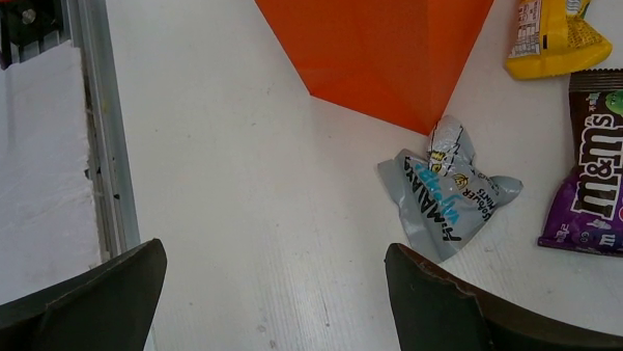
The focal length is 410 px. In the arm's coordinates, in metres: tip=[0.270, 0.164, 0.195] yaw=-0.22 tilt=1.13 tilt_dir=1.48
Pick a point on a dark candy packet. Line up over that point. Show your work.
Dark candy packet: pixel (585, 219)
Where the gripper would land: (343, 278)
Gap right in the image ≈ 0.164 m
Gap up in the image ≈ 0.036 m
Image right, in the arm's axes = (cos(yaw), sin(yaw)) = (cos(-0.22), sin(-0.22)) = (0.976, -0.218)
Image up, in the arm's axes = (-sin(yaw), cos(yaw)) = (0.218, 0.976)
Move = gap right * image right + gap up * image up = 0.164 * (0.976, -0.218) + 0.036 * (0.218, 0.976) = (0.168, -0.001) m
Target = tip + move = (0.270, 0.164) + (0.168, -0.001) = (0.438, 0.163) m
Length of the move = sqrt(0.168^2 + (-0.001)^2) = 0.168 m
Lined up already (within 0.02 m)? 0.168 >= 0.02, so no
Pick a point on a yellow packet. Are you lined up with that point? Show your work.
Yellow packet: pixel (557, 43)
Where the gripper would land: (343, 278)
Gap right in the image ≈ 0.158 m
Gap up in the image ≈ 0.156 m
Image right, in the arm's axes = (cos(yaw), sin(yaw)) = (cos(-0.22), sin(-0.22)) = (0.976, -0.218)
Image up, in the arm's axes = (-sin(yaw), cos(yaw)) = (0.218, 0.976)
Move = gap right * image right + gap up * image up = 0.158 * (0.976, -0.218) + 0.156 * (0.218, 0.976) = (0.188, 0.118) m
Target = tip + move = (0.270, 0.164) + (0.188, 0.118) = (0.458, 0.282) m
Length of the move = sqrt(0.188^2 + 0.118^2) = 0.222 m
Lined up (within 0.02 m)? 0.222 >= 0.02, so no
